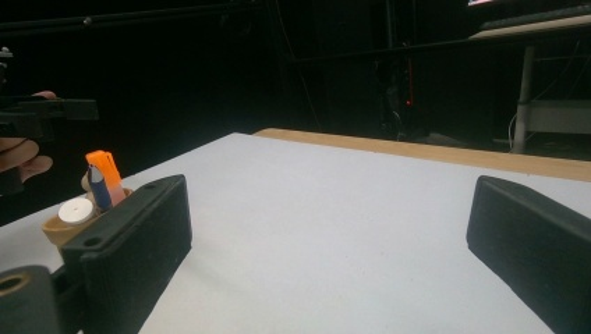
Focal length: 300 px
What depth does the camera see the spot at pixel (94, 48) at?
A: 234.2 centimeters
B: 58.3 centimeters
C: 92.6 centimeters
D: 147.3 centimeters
C

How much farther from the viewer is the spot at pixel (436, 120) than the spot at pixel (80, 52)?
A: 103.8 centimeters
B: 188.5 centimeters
A

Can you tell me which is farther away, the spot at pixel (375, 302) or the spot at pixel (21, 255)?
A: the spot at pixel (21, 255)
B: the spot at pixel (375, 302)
A

